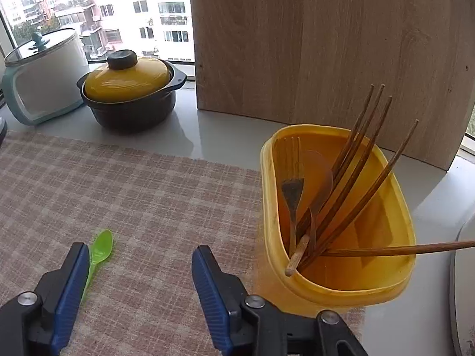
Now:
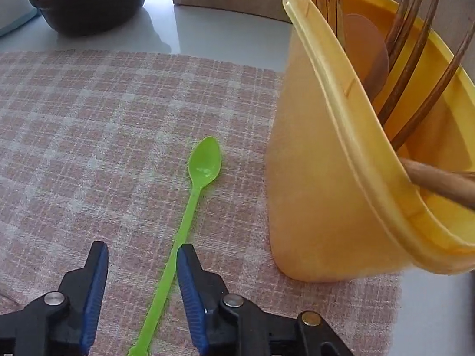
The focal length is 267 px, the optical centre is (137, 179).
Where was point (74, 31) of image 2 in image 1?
[117, 128]
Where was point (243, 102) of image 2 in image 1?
[243, 200]
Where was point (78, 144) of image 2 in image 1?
[122, 226]
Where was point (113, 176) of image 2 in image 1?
[147, 252]
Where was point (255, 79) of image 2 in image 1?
[254, 180]
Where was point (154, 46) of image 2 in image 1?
[181, 146]
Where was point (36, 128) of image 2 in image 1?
[88, 209]
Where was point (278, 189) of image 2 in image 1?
[257, 264]
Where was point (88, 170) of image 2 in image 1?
[129, 246]
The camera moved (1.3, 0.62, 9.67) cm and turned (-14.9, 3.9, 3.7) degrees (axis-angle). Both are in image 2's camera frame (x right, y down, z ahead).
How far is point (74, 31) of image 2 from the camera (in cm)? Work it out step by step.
Same point in image 1: (117, 128)
Lens distortion: too large to triangulate
Estimated depth ≈ 31.4 cm
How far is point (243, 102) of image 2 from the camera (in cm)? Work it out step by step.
Same point in image 1: (243, 200)
Lens distortion: too large to triangulate
Estimated depth ≈ 22.7 cm
